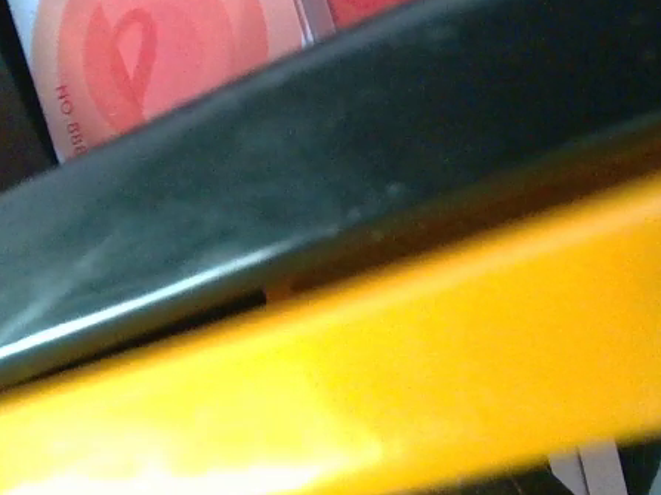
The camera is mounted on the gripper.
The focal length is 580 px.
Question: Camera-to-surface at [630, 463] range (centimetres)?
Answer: Its depth is about 9.2cm.

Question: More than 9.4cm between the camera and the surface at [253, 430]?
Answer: No.

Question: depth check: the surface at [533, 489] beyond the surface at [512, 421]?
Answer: Yes.

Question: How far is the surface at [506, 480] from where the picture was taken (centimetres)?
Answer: That's 7.2cm.

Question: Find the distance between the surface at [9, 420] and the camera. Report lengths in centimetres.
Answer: The surface at [9, 420] sits about 5.3cm away.

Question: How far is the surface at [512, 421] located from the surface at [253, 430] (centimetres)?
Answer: I get 2.0cm.

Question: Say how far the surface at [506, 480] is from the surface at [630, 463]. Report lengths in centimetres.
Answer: They're about 3.5cm apart.

